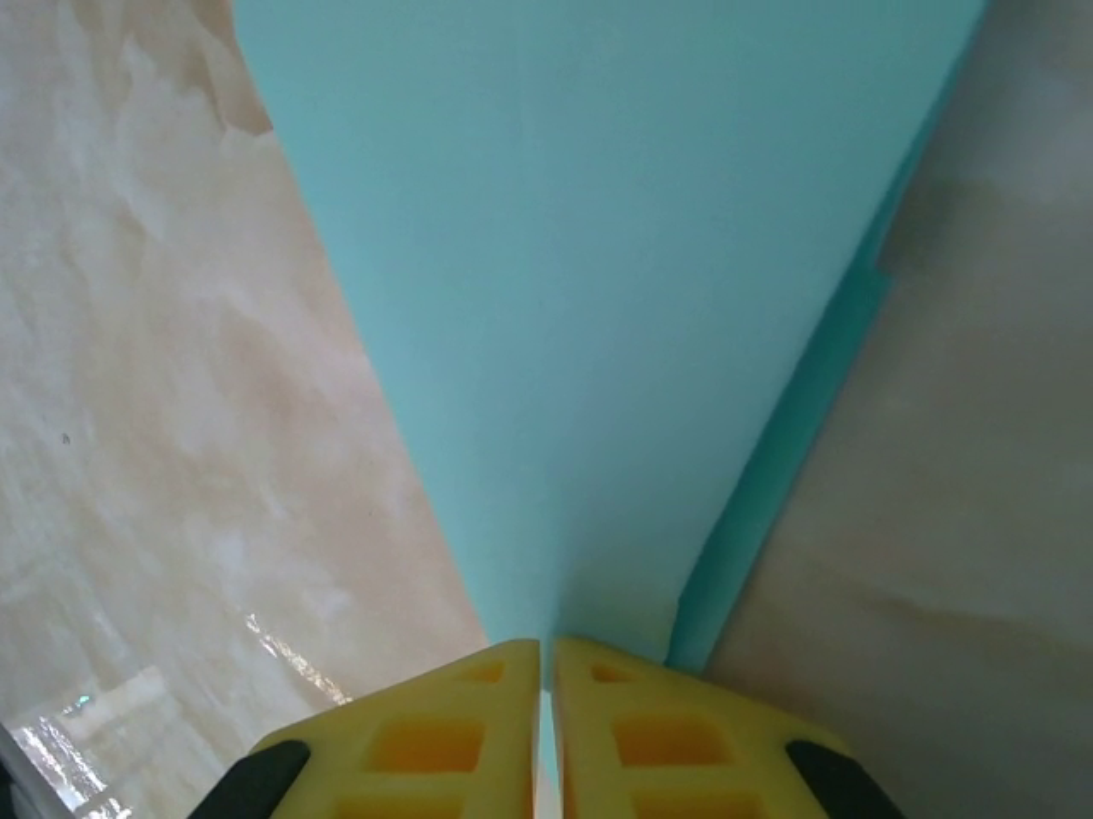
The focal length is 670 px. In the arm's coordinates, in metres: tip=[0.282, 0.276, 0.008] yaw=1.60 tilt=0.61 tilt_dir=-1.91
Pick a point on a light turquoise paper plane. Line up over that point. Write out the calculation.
Light turquoise paper plane: pixel (593, 212)
Going straight down, the gripper lands at: (551, 669)
Gap right in the image ≈ 0.007 m
Gap up in the image ≈ 0.061 m
Image right, in the arm's axes = (cos(yaw), sin(yaw)) = (cos(1.60), sin(1.60)) = (-0.029, 1.000)
Image up, in the arm's axes = (-sin(yaw), cos(yaw)) = (-1.000, -0.029)
Move = gap right · image right + gap up · image up = 0.007 · (-0.029, 1.000) + 0.061 · (-1.000, -0.029) = (-0.061, 0.005) m
Goal = tip + move = (0.282, 0.276) + (-0.061, 0.005) = (0.221, 0.281) m
Distance to move = √((-0.061)² + 0.005²) = 0.061 m
Lined up to begin with (within 0.02 m)? 0.061 ≥ 0.02, so no
